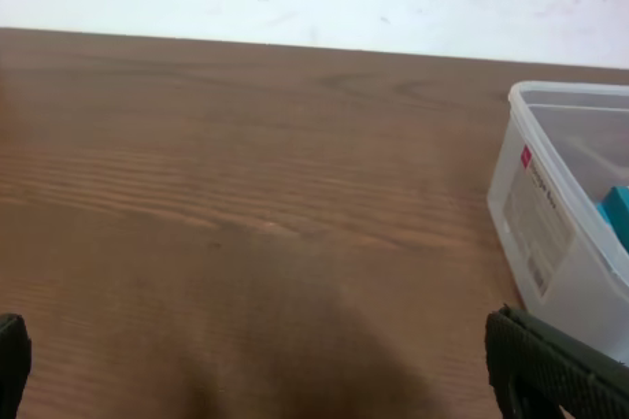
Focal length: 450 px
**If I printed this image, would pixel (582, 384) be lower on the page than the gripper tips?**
yes

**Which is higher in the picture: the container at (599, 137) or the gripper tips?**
the container at (599, 137)

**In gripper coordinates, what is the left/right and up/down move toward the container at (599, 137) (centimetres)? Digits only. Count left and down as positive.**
-24.4, 4.8

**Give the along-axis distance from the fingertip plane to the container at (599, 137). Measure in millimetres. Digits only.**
237

